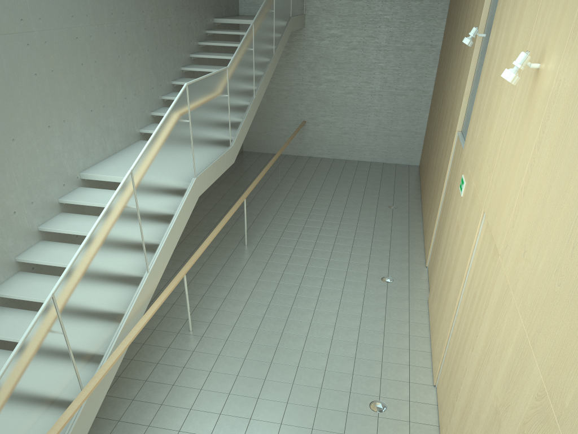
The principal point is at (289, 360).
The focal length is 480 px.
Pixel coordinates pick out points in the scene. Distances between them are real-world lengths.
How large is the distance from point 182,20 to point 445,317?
719 centimetres

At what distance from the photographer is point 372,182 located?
11194mm

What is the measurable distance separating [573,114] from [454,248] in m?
2.94

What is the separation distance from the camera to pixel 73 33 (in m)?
5.64

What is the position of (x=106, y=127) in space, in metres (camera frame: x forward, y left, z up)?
(6.56, 2.50, 3.19)

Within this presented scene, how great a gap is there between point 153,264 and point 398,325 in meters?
3.23

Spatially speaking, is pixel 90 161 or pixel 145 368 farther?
pixel 90 161

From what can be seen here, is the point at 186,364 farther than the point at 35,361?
Yes

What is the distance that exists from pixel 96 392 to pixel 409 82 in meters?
10.8

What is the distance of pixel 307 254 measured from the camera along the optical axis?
8.04m

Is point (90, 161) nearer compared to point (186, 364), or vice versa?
point (186, 364)

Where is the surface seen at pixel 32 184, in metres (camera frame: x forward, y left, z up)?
(5.33, 2.85, 1.95)

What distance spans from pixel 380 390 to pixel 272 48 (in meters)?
6.93

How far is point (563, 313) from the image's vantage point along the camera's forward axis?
7.23 ft

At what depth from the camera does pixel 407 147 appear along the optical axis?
12.2 meters

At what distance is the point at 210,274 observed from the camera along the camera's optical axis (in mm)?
7377

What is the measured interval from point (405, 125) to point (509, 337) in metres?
10.7

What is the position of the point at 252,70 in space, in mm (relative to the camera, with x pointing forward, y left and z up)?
(7584, 585, 4587)

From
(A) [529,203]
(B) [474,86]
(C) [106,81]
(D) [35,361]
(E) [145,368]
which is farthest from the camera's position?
(C) [106,81]

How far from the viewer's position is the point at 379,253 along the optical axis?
26.7 feet

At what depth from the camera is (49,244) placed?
217 inches

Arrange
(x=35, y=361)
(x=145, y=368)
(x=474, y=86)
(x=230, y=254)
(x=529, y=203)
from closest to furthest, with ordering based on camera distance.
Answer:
(x=529, y=203) → (x=35, y=361) → (x=145, y=368) → (x=474, y=86) → (x=230, y=254)

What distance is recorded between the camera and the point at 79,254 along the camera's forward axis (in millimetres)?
3760
